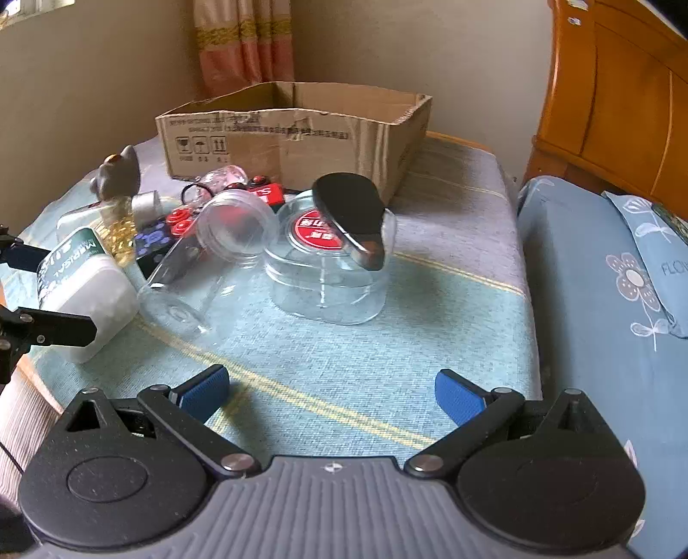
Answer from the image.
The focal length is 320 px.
Question: Along the viewing direction, how far away is the spot at column 113, row 213? [cm] Tell me briefly.
Answer: About 21.2cm.

Question: Using depth, how far is the black-lidded jar at column 331, row 258 from the spot at column 438, row 146? [cm] Tell me briefly.
Answer: Close to 34.4cm.

Question: Work out how far the spot at column 474, row 392 is from the camera's viewpoint. [cm] Tell me briefly.
Answer: It's roughly 10.0cm from the lens.

Question: Tell me which of the spot at column 438, row 146 and the black-lidded jar at column 331, row 258 is more distant from the lens. Tell me briefly.
Answer: I'd go with the spot at column 438, row 146.

Question: Hey, which is nearer the camera, the spot at column 199, row 164 or the spot at column 410, row 453? Tell me briefly.
Answer: The spot at column 410, row 453 is closer to the camera.

Question: How far does the spot at column 410, row 453 sit from the spot at column 105, row 198? [cm] Tell me briefly.
Answer: Roughly 28.3cm in a straight line.

Question: Which is further into the scene, the spot at column 105, row 198 or the spot at column 406, row 163? Tell me briefly.
Answer: I think the spot at column 406, row 163.

